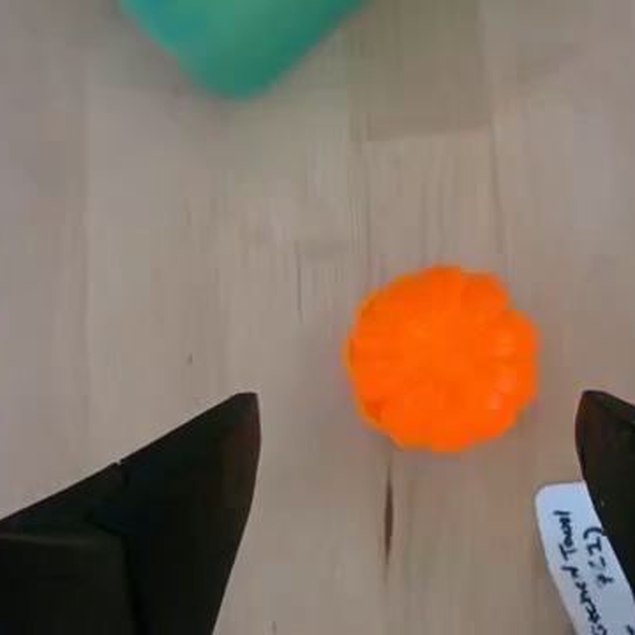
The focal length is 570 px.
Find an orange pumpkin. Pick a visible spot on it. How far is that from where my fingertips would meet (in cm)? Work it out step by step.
Where the fingertips would meet: pixel (405, 423), depth ≈ 11.0 cm
Orange pumpkin: pixel (440, 351), depth ≈ 14.9 cm
Forward = object depth - fingertip depth = 14.9 - 11.0 = 3.9 cm
Right of the fingertips ≈ 1.3 cm
Down from the fingertips ≈ -1.2 cm
Straight-line distance = sqrt(forward^2 + right^2 + down^2) = sqrt(3.9^2 + 1.3^2 + (-1.2)^2) = 4.3 cm
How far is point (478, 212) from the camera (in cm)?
18.4
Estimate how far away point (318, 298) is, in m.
0.18
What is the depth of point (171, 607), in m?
0.07
